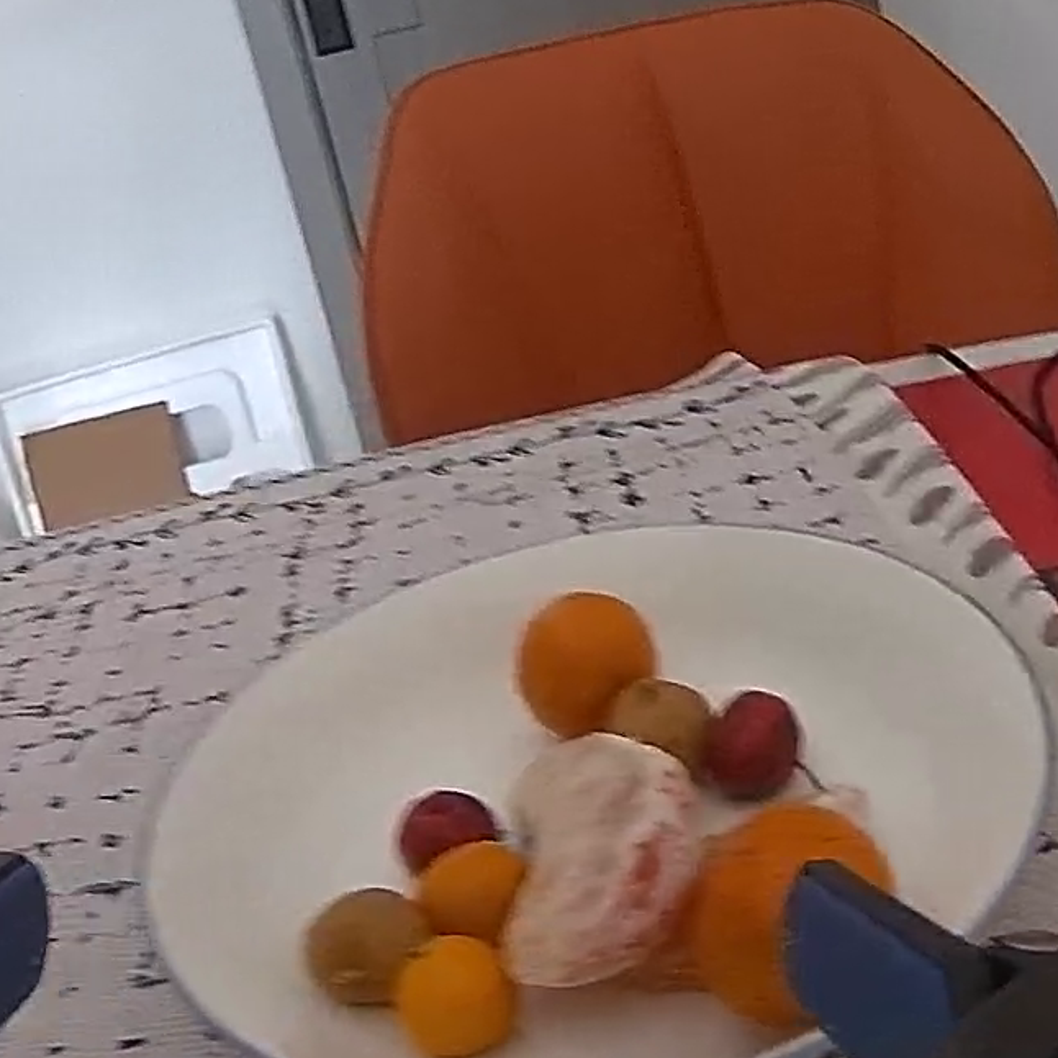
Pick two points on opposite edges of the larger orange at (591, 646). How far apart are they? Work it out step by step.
Physical size ≈ 3.7 cm
Edges: (530, 706), (632, 607)
Size in the image = sqrt((632 - 530)^2 + (706 - 607)^2) = 142 px
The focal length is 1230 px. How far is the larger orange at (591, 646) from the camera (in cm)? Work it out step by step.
Depth = focal length * physical size / size in the image = 1230 * 3.7 / 142 = 32.0 cm
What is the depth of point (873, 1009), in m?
0.106
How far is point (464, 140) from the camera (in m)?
0.756
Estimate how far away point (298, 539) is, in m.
0.496
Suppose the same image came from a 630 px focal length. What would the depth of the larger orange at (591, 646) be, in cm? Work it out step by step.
Depth = focal length * physical size / size in the image = 630 * 3.7 / 142 = 16.4 cm
